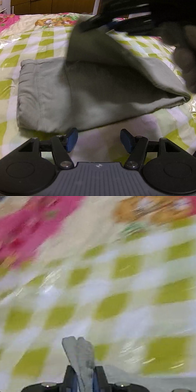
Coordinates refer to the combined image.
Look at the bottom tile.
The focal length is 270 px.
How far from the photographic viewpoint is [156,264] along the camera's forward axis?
18.73 inches

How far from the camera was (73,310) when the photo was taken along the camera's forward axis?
489 millimetres

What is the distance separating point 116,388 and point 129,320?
28.6 centimetres

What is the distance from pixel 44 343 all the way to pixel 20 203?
2.879 feet

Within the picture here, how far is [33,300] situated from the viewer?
1.864 feet

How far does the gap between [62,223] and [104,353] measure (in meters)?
0.670

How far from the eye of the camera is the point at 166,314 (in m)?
0.354

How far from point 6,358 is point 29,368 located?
7.2cm

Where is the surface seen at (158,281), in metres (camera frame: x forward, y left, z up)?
(0.429, -0.097, 0.021)

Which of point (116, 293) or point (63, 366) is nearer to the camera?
point (63, 366)

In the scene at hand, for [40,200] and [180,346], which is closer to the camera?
[180,346]

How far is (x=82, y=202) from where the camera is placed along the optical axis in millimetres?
1035

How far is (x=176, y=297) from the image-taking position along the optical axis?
1.222 feet

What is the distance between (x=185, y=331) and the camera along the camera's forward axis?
319mm

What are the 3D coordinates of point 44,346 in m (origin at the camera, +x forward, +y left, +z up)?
(0.434, 0.087, -0.087)

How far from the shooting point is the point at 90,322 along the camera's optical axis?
0.432 m

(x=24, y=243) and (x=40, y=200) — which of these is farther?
(x=40, y=200)
